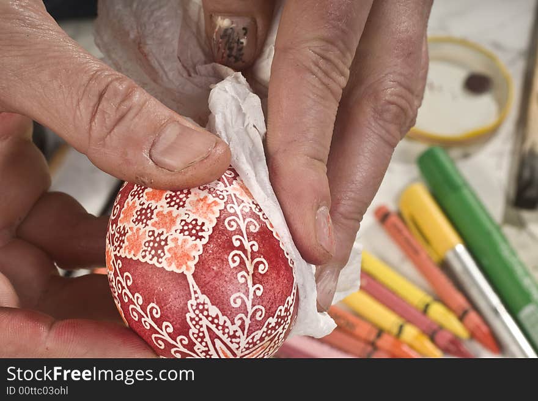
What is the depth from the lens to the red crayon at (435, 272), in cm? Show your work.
Edge pixels: (378, 206), (498, 353)
True size across the line of sight ≈ 7.6 cm
Size in pixels = √((498 - 378)² + (353 - 206)²) = 190 px
Focal length ≈ 920 px
Distance from the camera = focal length · true size / size in pixels = 920 · 7.6 / 190 = 36.8 cm
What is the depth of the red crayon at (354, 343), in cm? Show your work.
Edge pixels: (335, 330), (390, 357)
True size across the line of sight ≈ 2.3 cm
Size in pixels = √((390 - 335)² + (357 - 330)²) = 61 px
Distance from the camera = focal length · true size / size in pixels = 920 · 2.3 / 61 = 34.7 cm
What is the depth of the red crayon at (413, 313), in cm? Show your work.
Edge pixels: (361, 276), (469, 357)
True size across the line of sight ≈ 5.2 cm
Size in pixels = √((469 - 361)² + (357 - 276)²) = 135 px
Distance from the camera = focal length · true size / size in pixels = 920 · 5.2 / 135 = 35.4 cm
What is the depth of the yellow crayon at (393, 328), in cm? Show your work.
Edge pixels: (349, 295), (442, 356)
True size across the line of sight ≈ 4.3 cm
Size in pixels = √((442 - 349)² + (356 - 295)²) = 111 px
Distance from the camera = focal length · true size / size in pixels = 920 · 4.3 / 111 = 35.6 cm
